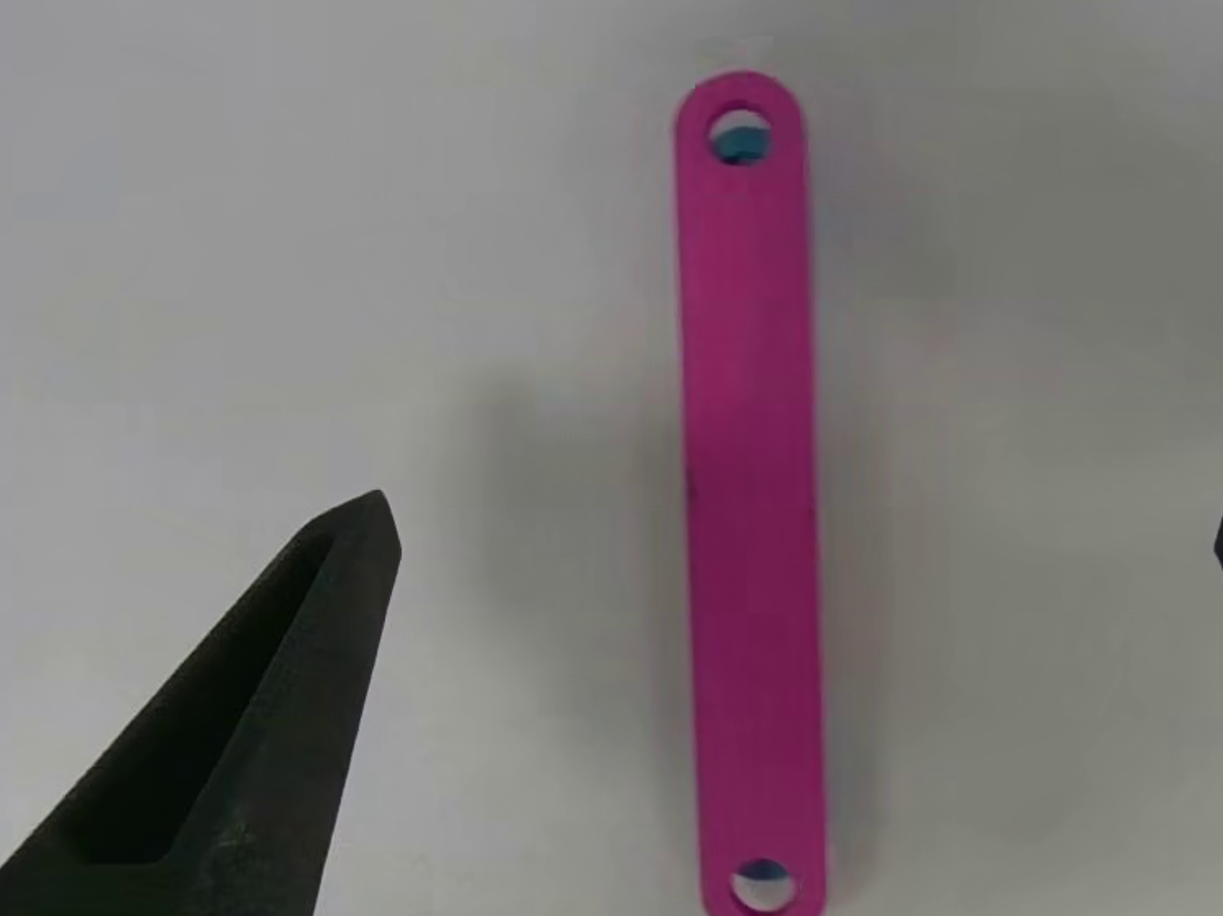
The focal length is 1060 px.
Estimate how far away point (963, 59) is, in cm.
17.0
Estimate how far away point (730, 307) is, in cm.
15.6
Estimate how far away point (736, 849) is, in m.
0.162
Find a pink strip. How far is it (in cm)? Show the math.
Location: (736, 199)
Opposite edges: (687, 510), (814, 506)
Size in pixels = √((814 − 687)² + (510 − 506)²) = 127 px
Physical size ≈ 1.9 cm
Depth = focal length × physical size ÷ size in pixels = 1060 × 1.9 ÷ 127 = 15.9 cm
